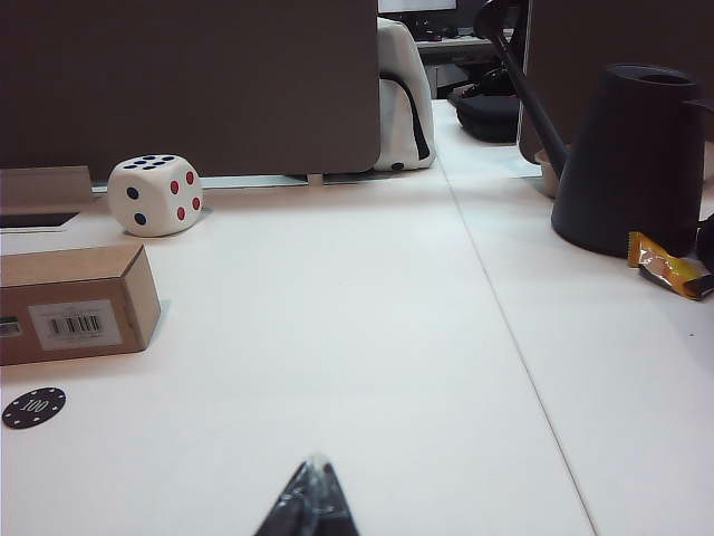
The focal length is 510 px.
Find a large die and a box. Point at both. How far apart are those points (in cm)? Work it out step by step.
Large die: at (154, 192), depth ≈ 58.9 cm
Box: at (73, 304), depth ≈ 38.2 cm
Difference in the image plane ≈ 11.6 cm
Depth difference = 58.9 - 38.2 = 20.7 cm
Total distance = √(difference in the image plane² + depth difference²) = √(11.6² + 20.7²) = 23.7 cm
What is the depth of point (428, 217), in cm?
64.6
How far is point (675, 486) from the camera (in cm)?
27.7
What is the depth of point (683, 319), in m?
0.42
